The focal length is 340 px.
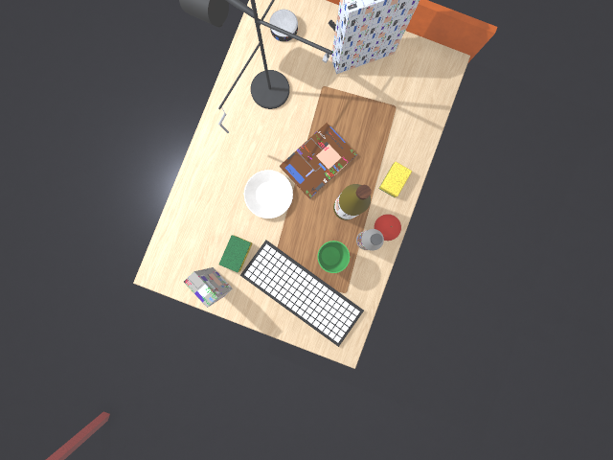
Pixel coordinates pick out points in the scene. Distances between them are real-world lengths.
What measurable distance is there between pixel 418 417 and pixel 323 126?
157.6cm

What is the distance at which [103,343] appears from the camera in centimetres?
177.3

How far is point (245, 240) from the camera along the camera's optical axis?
3.362 ft

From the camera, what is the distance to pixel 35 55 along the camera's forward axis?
72.57 inches

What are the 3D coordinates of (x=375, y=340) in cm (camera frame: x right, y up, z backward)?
(36.3, -57.9, -179.5)

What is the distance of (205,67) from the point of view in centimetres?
185.4

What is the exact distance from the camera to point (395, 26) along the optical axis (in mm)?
908

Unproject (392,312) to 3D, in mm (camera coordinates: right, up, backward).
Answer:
(451, -436, -1804)

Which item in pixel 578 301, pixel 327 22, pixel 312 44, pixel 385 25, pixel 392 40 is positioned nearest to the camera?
pixel 312 44

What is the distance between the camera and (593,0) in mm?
1907

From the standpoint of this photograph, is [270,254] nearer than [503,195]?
Yes

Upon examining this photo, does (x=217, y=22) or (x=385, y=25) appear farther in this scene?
(x=385, y=25)

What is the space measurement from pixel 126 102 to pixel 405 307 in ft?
6.046

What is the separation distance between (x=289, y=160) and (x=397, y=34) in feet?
1.509

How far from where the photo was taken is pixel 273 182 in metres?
1.035

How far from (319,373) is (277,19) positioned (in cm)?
157.5

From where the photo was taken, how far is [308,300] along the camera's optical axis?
1.006 metres
